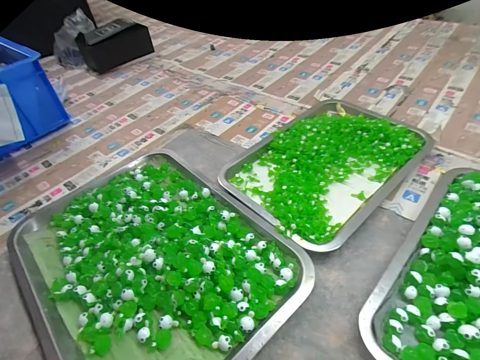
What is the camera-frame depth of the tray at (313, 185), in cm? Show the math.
Edges: (219, 182), (433, 140)
True span parallel to the image plane ≈ 34.6 cm
Span in the image = √((433 − 219)² + (182 − 140)²) = 218 px
Focal length ≈ 290 px
Distance = focal length × true span / span in the image = 290 × 34.6 / 218 = 46.0 cm
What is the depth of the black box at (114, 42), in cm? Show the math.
Edges: (82, 57), (148, 30)
True span parallel to the image plane ≈ 20.8 cm
Span in the image = √((148 − 82)² + (57 − 30)²) = 71 px
Distance = focal length × true span / span in the image = 290 × 20.8 / 71 = 85.0 cm
